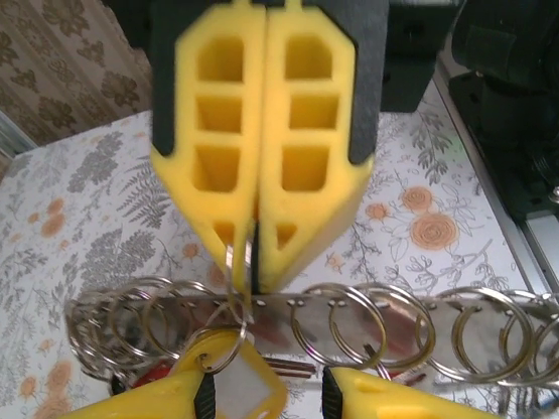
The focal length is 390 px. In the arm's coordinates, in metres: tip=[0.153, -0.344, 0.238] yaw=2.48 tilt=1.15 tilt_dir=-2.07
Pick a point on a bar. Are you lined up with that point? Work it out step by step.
Bar: at (277, 314)
Going straight down, the gripper lands: below the image
Gap right in the image ≈ 0.003 m
Gap up in the image ≈ 0.017 m
Image right, in the arm's axes = (cos(yaw), sin(yaw)) = (cos(2.48), sin(2.48)) = (-0.789, 0.614)
Image up, in the arm's axes = (-sin(yaw), cos(yaw)) = (-0.614, -0.789)
Move = gap right * image right + gap up * image up = 0.003 * (-0.789, 0.614) + 0.017 * (-0.614, -0.789) = (-0.013, -0.012) m
Goal = tip + move = (0.153, -0.344) + (-0.013, -0.012) = (0.140, -0.356) m
Distance to move = sqrt((-0.013)^2 + (-0.012)^2) = 0.018 m
Lined up (within 0.02 m)? 0.018 < 0.02, so yes
